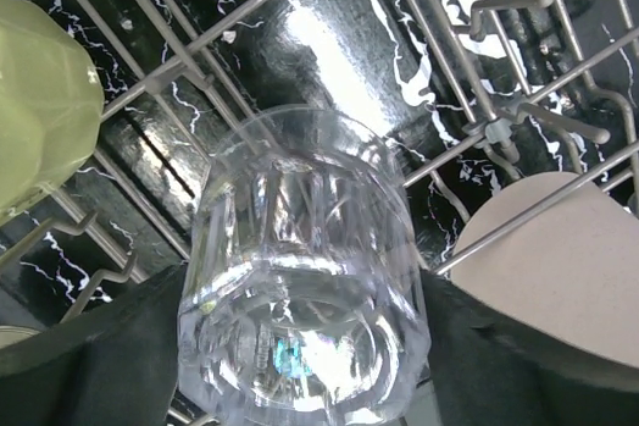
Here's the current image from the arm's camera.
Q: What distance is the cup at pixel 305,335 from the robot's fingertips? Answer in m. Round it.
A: 0.03 m
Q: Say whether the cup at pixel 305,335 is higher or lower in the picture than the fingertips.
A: lower
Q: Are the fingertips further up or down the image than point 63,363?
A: up
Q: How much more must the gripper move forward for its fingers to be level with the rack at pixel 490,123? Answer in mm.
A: 97 mm
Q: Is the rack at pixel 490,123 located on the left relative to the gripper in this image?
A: no
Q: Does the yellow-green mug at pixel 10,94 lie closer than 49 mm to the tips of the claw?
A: no
